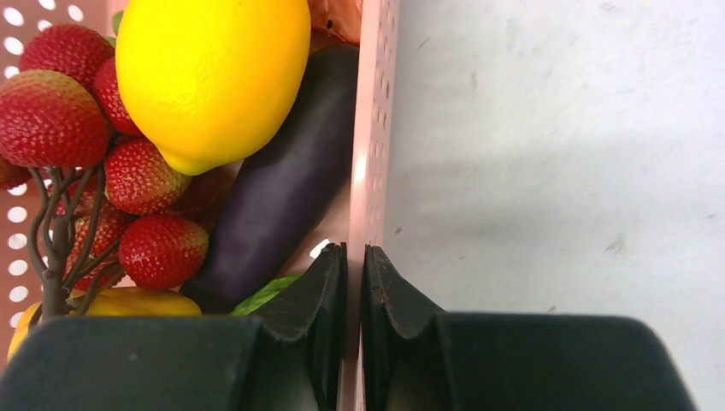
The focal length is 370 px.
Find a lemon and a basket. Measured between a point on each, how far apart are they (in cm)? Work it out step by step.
Lemon: at (212, 55), depth ≈ 12.1 cm
Basket: at (361, 235), depth ≈ 12.1 cm
Difference across the image ≈ 7.6 cm
Depth difference = 12.1 − 12.1 = 0.0 cm
Distance = √(difference across the image² + depth difference²) = √(7.6² + 0.0²) = 7.6 cm
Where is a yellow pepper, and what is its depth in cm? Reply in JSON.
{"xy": [121, 301], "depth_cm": 16.5}
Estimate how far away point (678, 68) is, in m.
0.210
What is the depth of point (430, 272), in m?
0.232
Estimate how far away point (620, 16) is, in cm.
21.1
